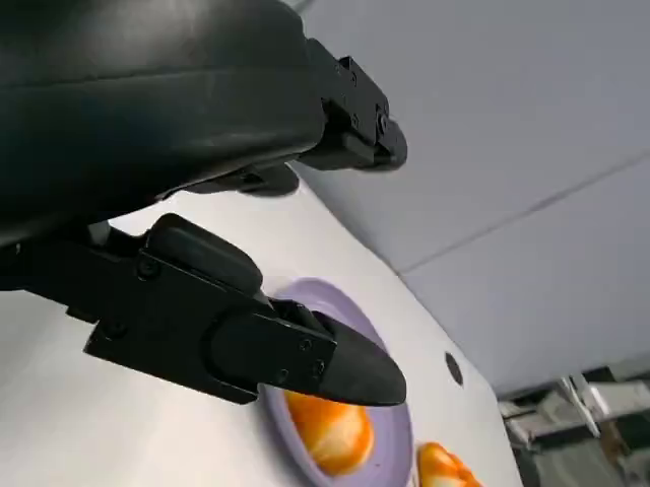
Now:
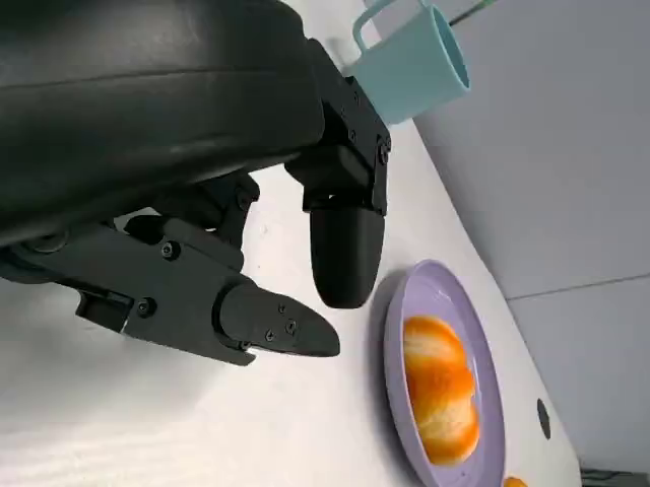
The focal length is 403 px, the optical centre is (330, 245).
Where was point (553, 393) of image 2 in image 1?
[459, 342]
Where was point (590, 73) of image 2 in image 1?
[408, 63]
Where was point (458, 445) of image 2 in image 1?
[354, 453]
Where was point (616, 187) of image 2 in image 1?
[458, 157]
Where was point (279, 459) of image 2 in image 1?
out of view
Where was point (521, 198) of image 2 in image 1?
[383, 184]
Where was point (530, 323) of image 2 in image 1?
[424, 289]
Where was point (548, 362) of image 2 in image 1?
[448, 318]
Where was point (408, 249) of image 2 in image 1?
[281, 273]
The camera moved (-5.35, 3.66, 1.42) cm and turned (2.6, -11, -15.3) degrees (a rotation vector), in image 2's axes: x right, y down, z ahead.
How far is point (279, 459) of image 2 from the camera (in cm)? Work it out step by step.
Same point in image 1: out of view, so can't triangulate
Estimated depth ≈ 18.9 cm
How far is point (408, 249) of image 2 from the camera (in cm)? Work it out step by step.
Same point in image 1: (281, 273)
Lens distortion: small
Corrected for the turn = (281, 273) rotated by (-2.6, 11, 15.3) degrees = (350, 287)
Shift in x = 350 - 408 = -58 px
Pixels from centre = 350 - 330 = 20 px
Depth = (focal length × move right - pixels from centre × move ahead) / shift = (403 × (-5.35) - 20 × 1.42) / (-58) = (-2156.05 - 28.4) / (-58) = -2184.45 / (-58) = 37.7 cm
